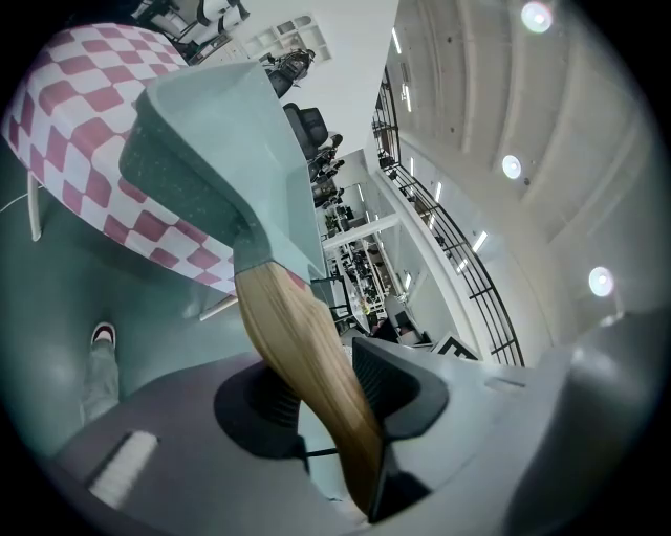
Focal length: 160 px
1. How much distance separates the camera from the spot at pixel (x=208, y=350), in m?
Approximately 0.8 m.
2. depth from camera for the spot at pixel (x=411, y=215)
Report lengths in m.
Somewhere near 4.0 m.
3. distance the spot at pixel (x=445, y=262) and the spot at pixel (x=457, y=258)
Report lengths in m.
Around 0.7 m.
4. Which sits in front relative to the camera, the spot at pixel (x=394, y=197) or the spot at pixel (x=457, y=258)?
That would be the spot at pixel (x=457, y=258).
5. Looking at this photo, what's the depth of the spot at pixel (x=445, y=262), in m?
Its depth is about 3.2 m.
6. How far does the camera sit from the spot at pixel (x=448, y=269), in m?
3.1 m from the camera.
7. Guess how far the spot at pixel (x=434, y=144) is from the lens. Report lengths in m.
Somewhere near 5.1 m.
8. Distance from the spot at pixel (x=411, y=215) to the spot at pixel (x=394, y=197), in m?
It comes to 1.0 m.
